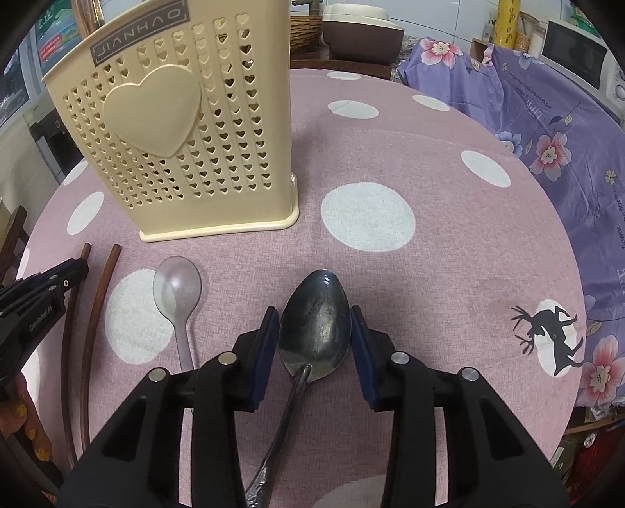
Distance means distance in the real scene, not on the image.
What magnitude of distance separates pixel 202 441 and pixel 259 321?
88 mm

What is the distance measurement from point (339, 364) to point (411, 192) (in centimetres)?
14.9

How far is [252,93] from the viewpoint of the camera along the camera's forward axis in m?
0.087

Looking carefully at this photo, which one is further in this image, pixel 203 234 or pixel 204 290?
pixel 203 234

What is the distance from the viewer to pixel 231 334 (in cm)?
12.3

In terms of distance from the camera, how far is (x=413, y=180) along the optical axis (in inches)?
7.75

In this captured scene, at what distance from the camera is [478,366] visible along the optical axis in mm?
107

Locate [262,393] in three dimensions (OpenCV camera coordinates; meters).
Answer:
(-0.017, 0.048, 0.071)

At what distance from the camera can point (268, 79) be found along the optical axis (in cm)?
8.1

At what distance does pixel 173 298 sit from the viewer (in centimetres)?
12.5

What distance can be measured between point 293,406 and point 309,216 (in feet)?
0.404

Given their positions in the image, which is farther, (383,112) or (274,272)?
(383,112)

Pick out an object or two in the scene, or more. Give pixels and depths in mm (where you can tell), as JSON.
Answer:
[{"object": "chopsticks", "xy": [100, 305]}, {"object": "dark metal spoon", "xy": [315, 326], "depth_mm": 105}]

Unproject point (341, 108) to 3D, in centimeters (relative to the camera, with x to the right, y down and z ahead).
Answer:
(3.9, -19.5, 28.4)

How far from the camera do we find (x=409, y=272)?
0.145 meters

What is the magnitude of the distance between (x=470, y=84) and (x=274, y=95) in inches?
28.73

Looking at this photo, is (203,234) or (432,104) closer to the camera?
(203,234)

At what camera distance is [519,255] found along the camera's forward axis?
0.150 metres
